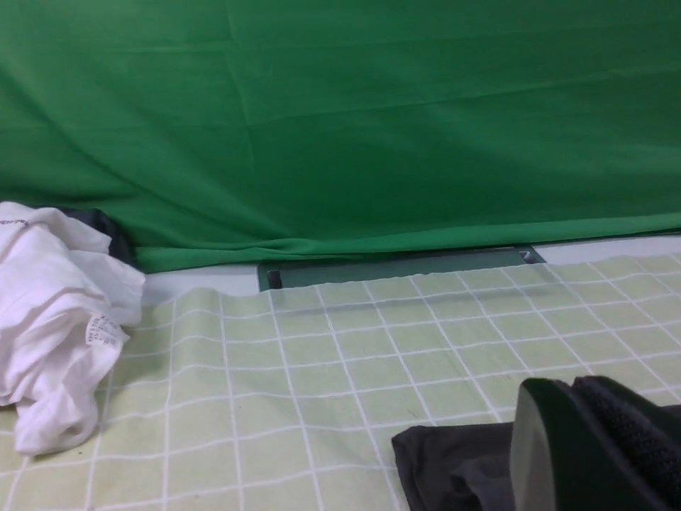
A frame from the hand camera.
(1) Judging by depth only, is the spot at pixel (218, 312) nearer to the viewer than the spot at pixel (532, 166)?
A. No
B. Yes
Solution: B
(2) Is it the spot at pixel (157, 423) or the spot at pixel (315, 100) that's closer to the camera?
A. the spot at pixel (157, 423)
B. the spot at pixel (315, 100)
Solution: A
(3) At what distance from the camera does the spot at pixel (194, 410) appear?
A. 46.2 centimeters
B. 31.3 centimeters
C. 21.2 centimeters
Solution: A
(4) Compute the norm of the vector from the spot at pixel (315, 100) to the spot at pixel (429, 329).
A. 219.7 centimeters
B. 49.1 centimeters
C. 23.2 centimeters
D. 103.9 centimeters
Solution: C
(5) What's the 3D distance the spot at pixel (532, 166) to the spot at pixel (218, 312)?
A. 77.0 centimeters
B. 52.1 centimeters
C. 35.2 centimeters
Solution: C
